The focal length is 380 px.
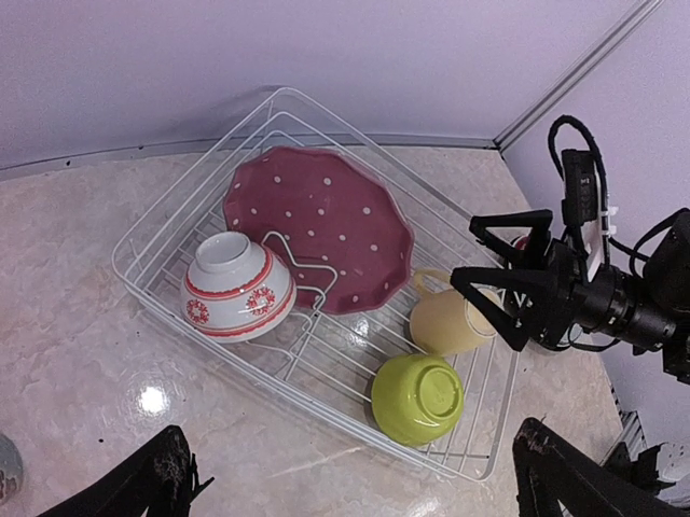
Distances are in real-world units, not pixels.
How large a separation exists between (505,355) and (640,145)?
1.688ft

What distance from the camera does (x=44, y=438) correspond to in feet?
0.843

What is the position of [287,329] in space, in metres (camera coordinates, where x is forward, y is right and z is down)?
(0.423, -0.066, 0.079)

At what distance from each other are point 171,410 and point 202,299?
13.2cm

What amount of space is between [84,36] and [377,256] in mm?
377

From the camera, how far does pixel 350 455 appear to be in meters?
0.386

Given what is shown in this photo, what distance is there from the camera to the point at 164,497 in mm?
80

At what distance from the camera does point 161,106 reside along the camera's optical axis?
0.410m

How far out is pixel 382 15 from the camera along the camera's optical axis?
40.8 centimetres

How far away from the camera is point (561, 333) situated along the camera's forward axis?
26.2 centimetres

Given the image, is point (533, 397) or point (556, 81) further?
point (556, 81)

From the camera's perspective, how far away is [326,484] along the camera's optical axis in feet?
1.179

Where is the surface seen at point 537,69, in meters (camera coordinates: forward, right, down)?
(0.622, 0.377, -0.375)

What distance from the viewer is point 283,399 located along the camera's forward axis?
0.385 meters

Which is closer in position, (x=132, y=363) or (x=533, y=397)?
(x=132, y=363)

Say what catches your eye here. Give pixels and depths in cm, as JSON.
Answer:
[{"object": "cup", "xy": [451, 321], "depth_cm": 40.1}]

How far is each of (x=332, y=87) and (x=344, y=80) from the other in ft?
0.068

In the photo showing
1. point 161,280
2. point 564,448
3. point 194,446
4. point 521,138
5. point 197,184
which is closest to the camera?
point 564,448
